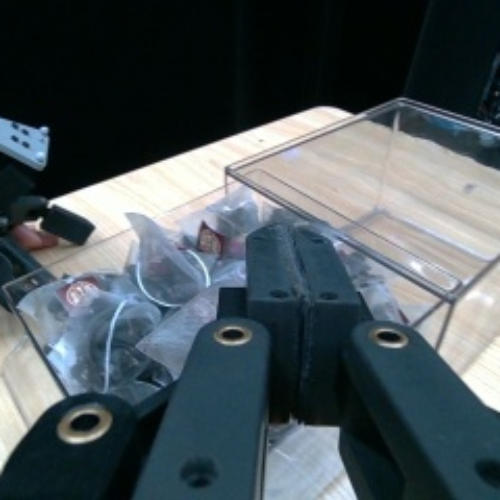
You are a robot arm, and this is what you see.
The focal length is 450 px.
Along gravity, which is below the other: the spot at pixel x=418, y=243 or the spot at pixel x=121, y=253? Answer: The spot at pixel x=418, y=243
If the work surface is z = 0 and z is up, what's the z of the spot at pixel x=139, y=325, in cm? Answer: 9.2 centimeters
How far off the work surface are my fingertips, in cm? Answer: 17.1 centimeters
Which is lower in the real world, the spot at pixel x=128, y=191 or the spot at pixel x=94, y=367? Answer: The spot at pixel x=128, y=191
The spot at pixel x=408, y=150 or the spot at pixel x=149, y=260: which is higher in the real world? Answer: The spot at pixel x=149, y=260
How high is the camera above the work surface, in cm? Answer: 24.6 centimeters
